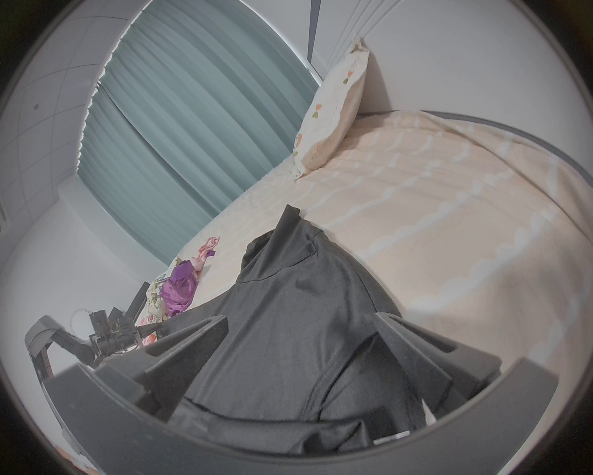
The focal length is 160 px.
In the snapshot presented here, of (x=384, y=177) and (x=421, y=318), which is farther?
(x=384, y=177)

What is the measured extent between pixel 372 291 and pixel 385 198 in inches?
5.47

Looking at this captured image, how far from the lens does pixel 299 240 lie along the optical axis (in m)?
0.24

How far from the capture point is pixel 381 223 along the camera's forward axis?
0.17 metres

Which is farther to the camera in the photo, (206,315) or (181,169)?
(181,169)

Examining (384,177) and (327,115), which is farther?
(327,115)

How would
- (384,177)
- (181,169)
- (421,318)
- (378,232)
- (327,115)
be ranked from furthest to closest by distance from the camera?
(181,169) → (327,115) → (384,177) → (378,232) → (421,318)

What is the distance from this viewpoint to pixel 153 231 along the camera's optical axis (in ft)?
5.75

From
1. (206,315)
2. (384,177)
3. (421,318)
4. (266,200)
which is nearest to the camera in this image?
(421,318)

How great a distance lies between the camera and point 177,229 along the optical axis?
1.73 metres

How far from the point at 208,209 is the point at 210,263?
1.38 meters

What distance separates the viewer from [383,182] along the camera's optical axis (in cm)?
22.2

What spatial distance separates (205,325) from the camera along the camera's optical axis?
0.241 ft

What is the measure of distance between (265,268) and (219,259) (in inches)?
11.09

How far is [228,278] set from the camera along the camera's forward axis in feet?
1.06

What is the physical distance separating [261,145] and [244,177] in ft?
1.10

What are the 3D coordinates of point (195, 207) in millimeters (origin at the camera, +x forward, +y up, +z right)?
(1571, 334, -1104)

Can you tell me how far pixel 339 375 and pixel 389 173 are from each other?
273 mm

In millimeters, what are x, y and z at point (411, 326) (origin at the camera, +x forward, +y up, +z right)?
(63, -45, 59)

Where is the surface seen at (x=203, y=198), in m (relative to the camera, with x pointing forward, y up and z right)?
(1.544, 0.414, -0.984)

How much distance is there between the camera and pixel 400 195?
183mm

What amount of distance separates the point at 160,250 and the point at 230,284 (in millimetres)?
2567

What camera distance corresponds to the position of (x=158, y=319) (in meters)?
0.40
